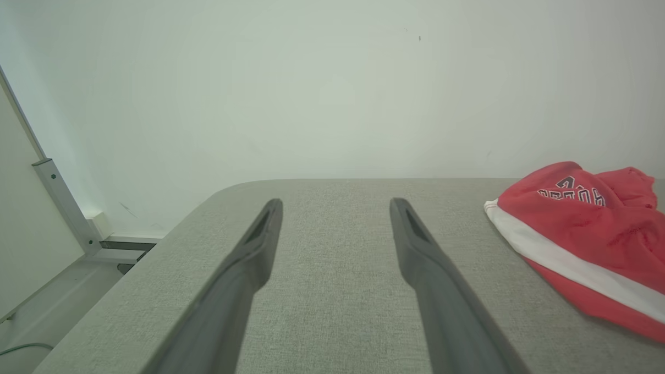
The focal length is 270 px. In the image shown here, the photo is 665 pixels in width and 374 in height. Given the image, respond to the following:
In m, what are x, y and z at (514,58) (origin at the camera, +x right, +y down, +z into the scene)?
(0.375, -0.266, 0.547)

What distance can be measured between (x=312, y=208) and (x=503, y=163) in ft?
1.643

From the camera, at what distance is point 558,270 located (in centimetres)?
25.1

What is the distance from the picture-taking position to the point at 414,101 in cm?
60.3

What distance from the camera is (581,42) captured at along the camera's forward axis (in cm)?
51.9

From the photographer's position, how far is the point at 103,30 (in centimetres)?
62.4

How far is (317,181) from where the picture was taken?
20.21 inches

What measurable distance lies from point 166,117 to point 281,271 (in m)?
0.608

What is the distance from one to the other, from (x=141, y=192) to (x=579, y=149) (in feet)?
3.865

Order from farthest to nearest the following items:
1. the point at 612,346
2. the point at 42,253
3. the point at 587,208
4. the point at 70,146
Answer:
the point at 70,146 > the point at 42,253 > the point at 587,208 > the point at 612,346

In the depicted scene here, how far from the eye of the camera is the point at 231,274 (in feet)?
0.236

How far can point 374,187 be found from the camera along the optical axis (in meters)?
0.467

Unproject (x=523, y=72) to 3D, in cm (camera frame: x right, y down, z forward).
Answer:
(40.0, -24.1, 55.5)

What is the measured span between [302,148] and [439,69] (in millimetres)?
357

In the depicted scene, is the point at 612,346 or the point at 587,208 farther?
the point at 587,208

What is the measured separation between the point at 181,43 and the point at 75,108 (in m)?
0.391

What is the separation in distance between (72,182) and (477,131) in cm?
118.0

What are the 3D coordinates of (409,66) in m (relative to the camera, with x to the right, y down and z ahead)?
(0.164, -0.257, 0.577)

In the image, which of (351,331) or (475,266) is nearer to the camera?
(351,331)

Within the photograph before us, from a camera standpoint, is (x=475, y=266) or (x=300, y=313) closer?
(x=300, y=313)

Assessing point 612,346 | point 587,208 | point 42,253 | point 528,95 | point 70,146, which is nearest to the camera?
point 612,346

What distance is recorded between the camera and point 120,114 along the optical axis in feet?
2.307

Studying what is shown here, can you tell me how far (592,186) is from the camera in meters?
0.271
